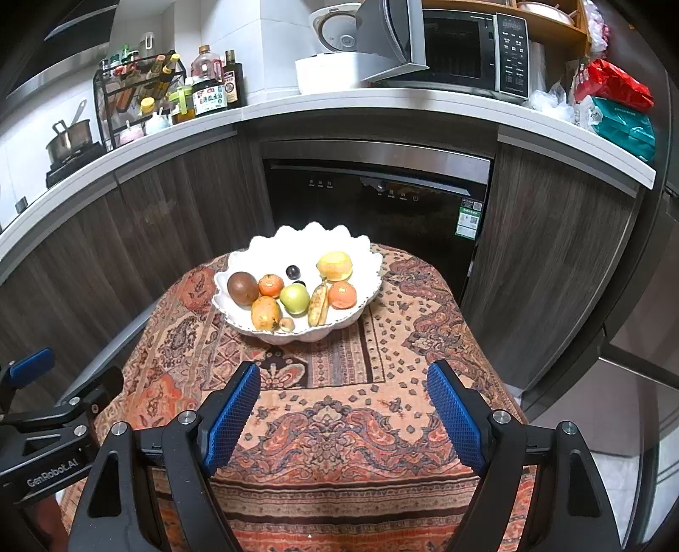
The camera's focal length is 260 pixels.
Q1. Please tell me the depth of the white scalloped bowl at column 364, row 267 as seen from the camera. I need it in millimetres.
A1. It's about 451 millimetres away.

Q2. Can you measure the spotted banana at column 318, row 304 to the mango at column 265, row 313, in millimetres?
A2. My estimate is 83 millimetres.

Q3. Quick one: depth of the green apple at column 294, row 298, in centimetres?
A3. I'd say 39.5 centimetres.

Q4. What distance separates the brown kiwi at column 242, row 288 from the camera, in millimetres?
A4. 404 millimetres or so.

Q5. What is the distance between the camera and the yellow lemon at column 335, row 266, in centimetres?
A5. Close to 44.5 centimetres.

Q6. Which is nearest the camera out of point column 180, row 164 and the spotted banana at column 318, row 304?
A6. Closer: the spotted banana at column 318, row 304

